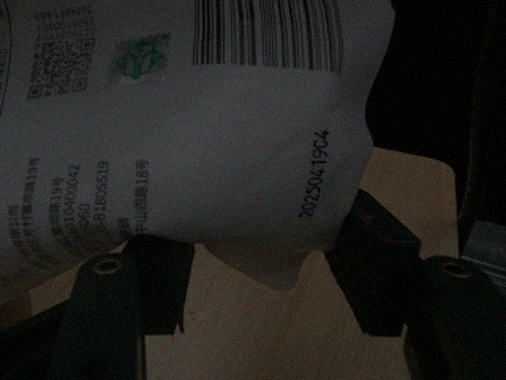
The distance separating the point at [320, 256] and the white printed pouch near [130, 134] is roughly 206 mm.
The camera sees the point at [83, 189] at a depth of 69 mm.
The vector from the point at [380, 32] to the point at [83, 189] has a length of 69 mm.
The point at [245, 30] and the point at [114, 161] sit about 38 mm from each other.
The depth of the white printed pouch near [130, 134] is 69 mm.
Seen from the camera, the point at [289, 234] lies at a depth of 79 mm.
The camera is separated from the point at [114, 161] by 68 mm.
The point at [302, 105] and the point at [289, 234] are 29 mm apart.
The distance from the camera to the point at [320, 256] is 253 mm.
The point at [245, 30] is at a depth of 70 mm.
